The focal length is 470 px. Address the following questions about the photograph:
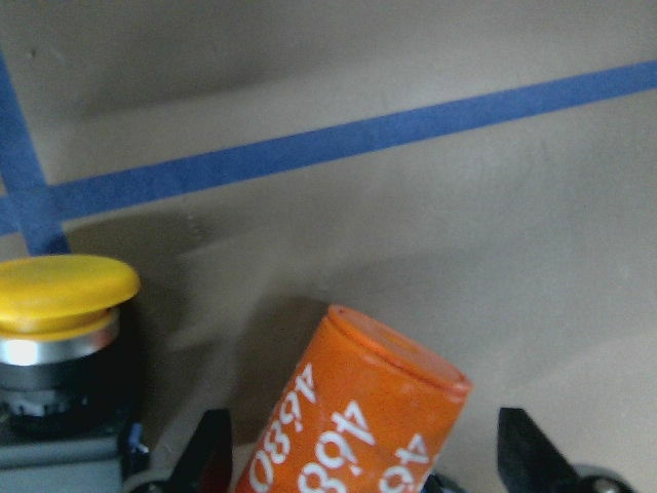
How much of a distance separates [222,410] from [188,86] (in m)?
0.097

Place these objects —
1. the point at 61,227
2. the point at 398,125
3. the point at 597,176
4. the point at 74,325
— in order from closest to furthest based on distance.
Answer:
the point at 74,325, the point at 61,227, the point at 398,125, the point at 597,176

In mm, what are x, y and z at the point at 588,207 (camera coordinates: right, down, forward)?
(96, -14, 179)

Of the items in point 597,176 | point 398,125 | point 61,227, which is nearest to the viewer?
point 61,227

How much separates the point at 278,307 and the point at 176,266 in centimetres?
3.4

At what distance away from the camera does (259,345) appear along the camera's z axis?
0.501 ft

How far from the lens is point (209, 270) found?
14.5cm

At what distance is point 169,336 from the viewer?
5.71 inches

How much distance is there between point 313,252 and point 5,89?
95 millimetres

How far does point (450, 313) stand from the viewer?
169mm

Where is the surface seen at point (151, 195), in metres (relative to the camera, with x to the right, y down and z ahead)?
(-0.053, -0.015, 0.138)

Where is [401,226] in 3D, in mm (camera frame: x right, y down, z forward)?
(23, -7, 160)

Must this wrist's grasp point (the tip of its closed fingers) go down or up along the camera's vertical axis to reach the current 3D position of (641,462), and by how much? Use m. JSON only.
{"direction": "down", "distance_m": 0.035}

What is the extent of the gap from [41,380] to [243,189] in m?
0.072

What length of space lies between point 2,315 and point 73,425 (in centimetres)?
3.2

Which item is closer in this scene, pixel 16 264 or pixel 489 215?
pixel 16 264

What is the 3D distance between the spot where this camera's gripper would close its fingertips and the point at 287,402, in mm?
43

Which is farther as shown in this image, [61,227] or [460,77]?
[460,77]

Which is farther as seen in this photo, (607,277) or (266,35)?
(607,277)

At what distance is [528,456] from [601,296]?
8.9 centimetres

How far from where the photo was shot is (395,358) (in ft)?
0.381

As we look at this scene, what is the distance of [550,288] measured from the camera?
0.179m

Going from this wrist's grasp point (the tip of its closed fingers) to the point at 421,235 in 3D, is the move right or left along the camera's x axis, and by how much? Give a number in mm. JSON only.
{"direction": "right", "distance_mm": 18}

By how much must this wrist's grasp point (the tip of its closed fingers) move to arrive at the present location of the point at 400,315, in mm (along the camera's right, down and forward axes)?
(12, -34, 4)

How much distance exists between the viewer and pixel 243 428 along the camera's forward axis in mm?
155

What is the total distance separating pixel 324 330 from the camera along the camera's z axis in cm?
12.8

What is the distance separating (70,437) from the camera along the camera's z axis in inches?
4.39
